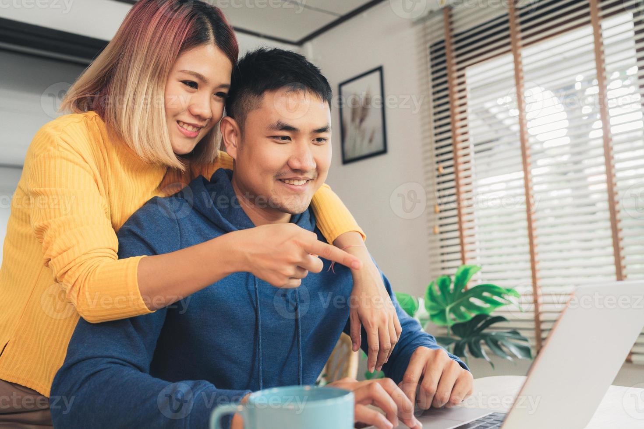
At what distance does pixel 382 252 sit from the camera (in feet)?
10.2

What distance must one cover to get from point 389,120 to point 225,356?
234cm

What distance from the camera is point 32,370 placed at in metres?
0.98

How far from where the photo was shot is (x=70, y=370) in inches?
27.8

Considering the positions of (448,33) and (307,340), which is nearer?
(307,340)

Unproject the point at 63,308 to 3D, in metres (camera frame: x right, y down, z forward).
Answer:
(-0.48, 0.17, 0.98)

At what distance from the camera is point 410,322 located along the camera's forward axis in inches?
43.3

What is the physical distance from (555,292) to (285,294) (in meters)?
1.68

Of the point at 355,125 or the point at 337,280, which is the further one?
the point at 355,125

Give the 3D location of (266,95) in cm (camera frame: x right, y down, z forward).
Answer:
(-12, -25, 112)

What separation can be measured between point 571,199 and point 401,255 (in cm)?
99

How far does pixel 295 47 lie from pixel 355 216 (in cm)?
136

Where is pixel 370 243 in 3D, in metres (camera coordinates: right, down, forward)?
(0.29, 0.18, 3.20)

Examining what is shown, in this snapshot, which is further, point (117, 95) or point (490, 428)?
point (117, 95)

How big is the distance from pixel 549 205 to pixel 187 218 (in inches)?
71.8

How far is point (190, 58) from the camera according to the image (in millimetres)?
1102

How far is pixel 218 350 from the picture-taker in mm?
954

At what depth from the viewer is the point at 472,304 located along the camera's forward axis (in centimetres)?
233

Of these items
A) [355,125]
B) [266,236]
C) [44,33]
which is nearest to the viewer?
[266,236]

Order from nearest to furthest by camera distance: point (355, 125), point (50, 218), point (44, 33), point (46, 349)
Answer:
point (50, 218) → point (46, 349) → point (44, 33) → point (355, 125)

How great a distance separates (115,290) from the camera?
707mm

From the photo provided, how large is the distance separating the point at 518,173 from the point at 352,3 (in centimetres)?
149

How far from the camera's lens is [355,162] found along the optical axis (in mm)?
3316
